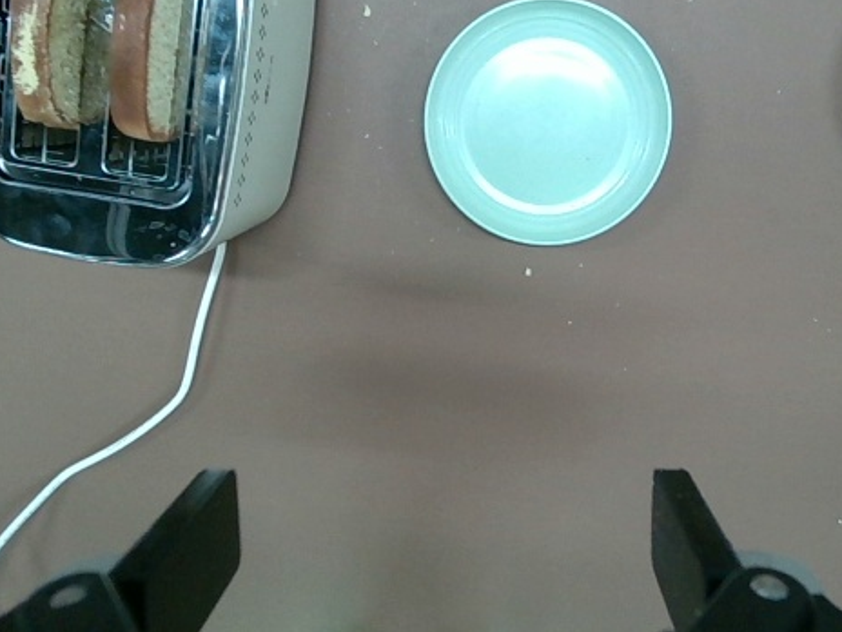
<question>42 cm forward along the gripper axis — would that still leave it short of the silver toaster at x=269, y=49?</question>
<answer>No.</answer>
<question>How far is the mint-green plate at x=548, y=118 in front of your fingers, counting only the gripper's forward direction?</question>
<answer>429 mm.</answer>
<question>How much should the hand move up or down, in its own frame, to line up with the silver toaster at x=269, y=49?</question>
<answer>145 mm up.</answer>
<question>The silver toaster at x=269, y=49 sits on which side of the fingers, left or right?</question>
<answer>Left.</answer>
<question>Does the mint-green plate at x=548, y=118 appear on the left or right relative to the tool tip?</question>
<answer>Right.</answer>
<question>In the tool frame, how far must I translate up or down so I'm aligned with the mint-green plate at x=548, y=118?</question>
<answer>108 mm up.</answer>
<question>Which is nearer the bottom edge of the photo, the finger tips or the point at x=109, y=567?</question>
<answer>The point at x=109, y=567.</answer>
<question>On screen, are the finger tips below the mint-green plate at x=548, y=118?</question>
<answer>Yes.</answer>
